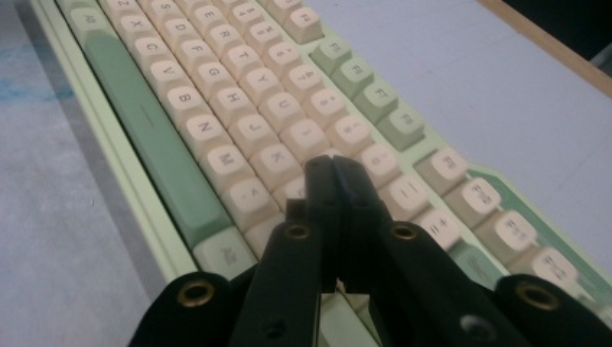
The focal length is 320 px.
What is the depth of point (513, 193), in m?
0.150
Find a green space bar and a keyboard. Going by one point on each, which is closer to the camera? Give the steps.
Green space bar: at (201, 217), depth: about 11.4 cm
Keyboard: at (225, 90), depth: about 14.7 cm
Compare the depths: 11.4 < 14.7
Closer: green space bar
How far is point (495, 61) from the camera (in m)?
0.275
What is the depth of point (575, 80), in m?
0.286
